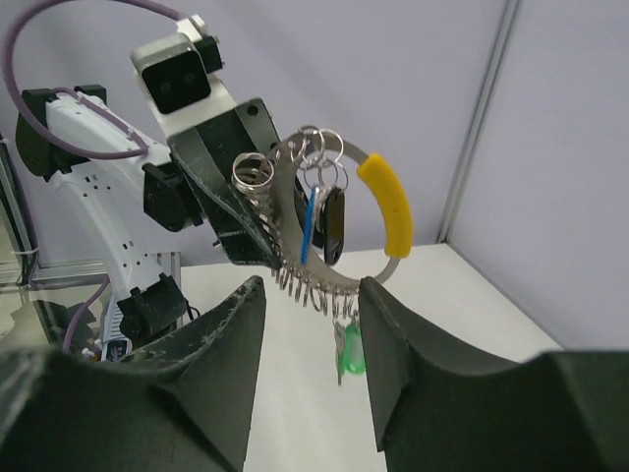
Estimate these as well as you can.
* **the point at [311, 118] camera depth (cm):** 82.3
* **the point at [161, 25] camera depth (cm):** 65.2
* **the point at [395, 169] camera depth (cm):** 95.5
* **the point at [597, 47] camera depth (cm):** 67.0
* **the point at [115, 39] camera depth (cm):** 64.3
